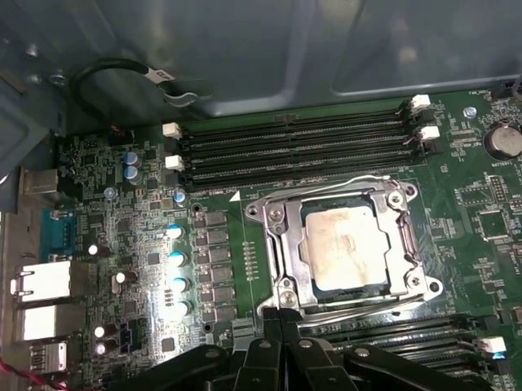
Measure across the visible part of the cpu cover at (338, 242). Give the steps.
Actual size ≈ 7.4 cm
Edge pixels: (328, 186), (352, 317)
Size in pixels = sqrt((352 - 328)^2 + (317 - 186)^2) = 133 px
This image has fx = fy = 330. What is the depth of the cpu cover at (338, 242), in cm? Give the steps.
Depth = focal length * actual size / size in pixels = 330 * 7.4 / 133 = 18.4 cm
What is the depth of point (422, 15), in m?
0.145
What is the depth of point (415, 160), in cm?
19.5
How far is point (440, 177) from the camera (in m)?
0.195
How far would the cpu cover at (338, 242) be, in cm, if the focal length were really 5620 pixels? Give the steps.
Depth = focal length * actual size / size in pixels = 5620 * 7.4 / 133 = 312.7 cm
